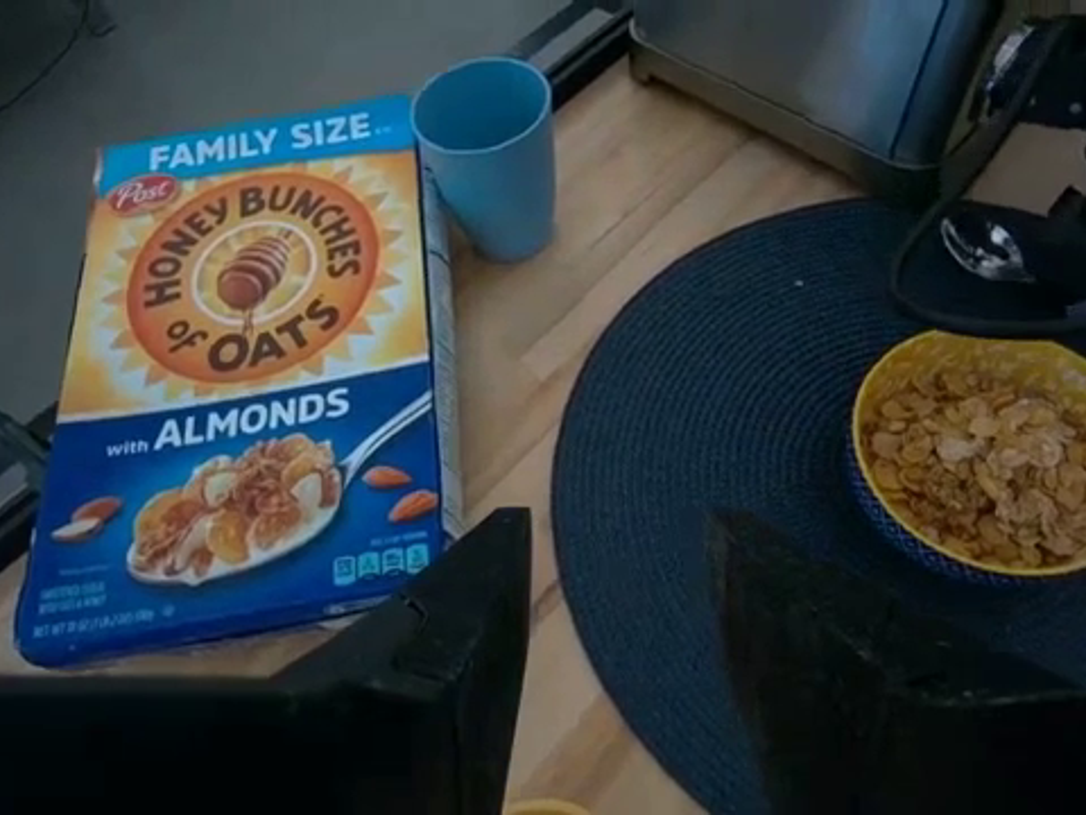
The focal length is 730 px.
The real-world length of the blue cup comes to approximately eleven centimetres.
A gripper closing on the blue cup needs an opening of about seven centimetres.
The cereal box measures twenty-one centimetres across.
